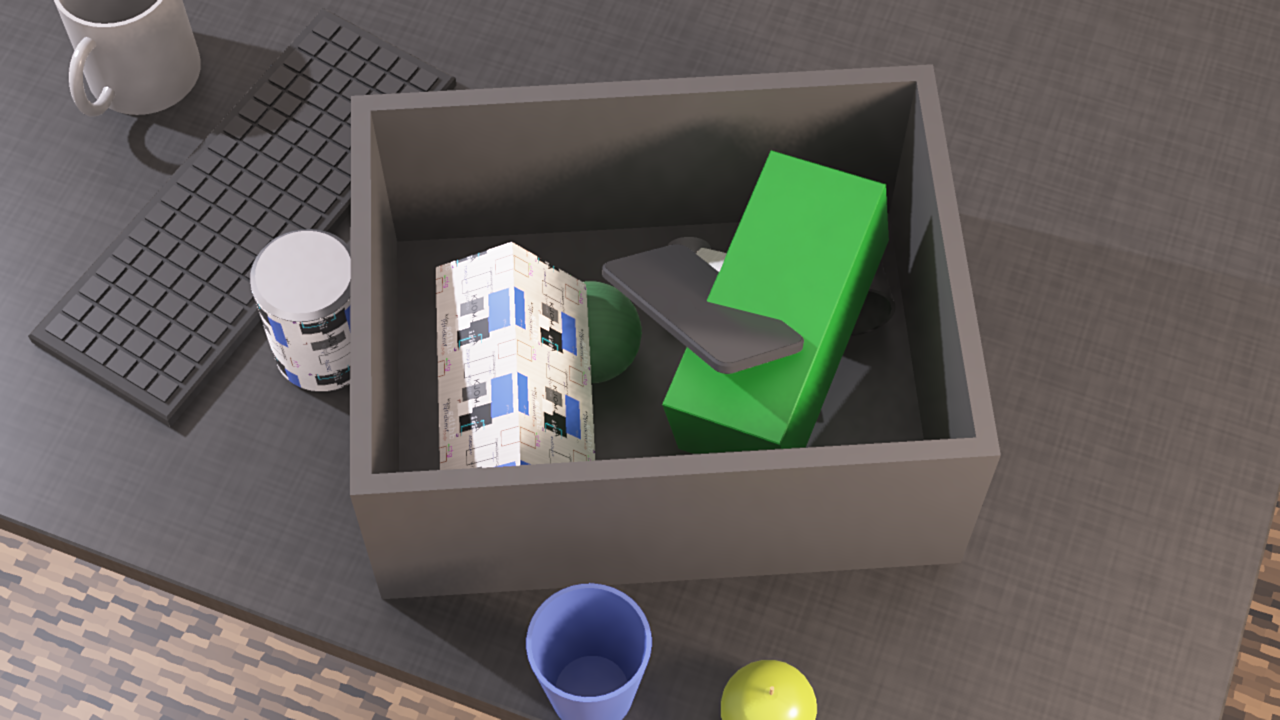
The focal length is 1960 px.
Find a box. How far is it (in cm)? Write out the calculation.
Location: (512, 362)
Edge pixels: (438, 358), (588, 350)
Size in pixels = sqrt((588 - 438)**2 + (358 - 350)**2) = 150 px
Actual size ~ 10.6 cm
Depth = focal length * actual size / size in pixels = 1960 * 10.6 / 150 = 138.5 cm
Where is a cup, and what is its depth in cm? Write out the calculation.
Location: (589, 651)
Edge pixels: (527, 652), (649, 652)
Size in pixels = 649 - 527 = 122 px
Actual size ~ 7.8 cm
Depth = focal length * actual size / size in pixels = 1960 * 7.8 / 122 = 125.3 cm
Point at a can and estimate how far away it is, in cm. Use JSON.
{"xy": [306, 306], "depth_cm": 133.1}
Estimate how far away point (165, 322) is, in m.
1.432
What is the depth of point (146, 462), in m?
1.396
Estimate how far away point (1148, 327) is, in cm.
145.0
